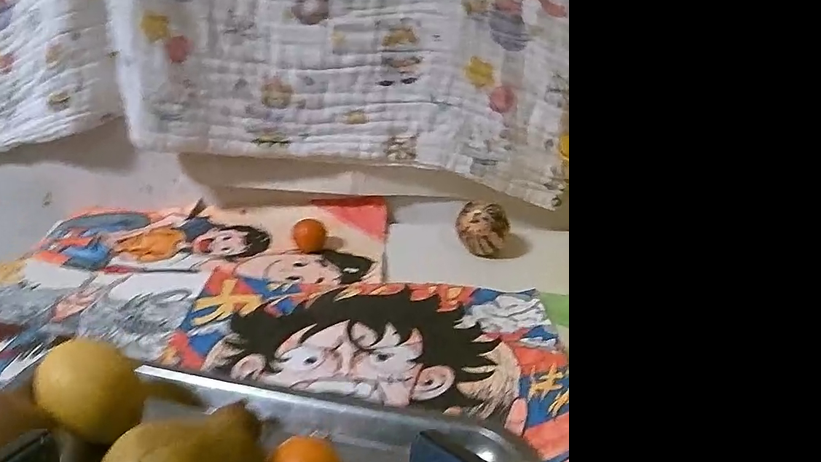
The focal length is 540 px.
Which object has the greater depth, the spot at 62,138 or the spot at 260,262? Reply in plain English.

Farther: the spot at 62,138

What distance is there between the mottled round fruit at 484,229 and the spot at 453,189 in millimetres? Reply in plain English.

Somewhere around 87 millimeters.

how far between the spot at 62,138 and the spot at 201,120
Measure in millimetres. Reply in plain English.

Estimated: 213 millimeters.

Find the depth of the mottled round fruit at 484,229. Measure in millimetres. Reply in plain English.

It's about 454 millimeters away.

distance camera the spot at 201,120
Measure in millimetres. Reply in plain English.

Around 515 millimeters.

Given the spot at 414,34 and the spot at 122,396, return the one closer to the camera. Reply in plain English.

The spot at 122,396 sits closer.

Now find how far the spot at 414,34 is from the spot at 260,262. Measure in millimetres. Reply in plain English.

Around 255 millimeters, point to point.

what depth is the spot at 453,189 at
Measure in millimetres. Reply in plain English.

I'd estimate 531 millimeters.

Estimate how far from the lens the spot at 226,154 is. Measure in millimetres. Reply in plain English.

Roughly 530 millimeters from the viewpoint.

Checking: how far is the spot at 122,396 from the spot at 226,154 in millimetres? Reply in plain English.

Just about 318 millimeters.

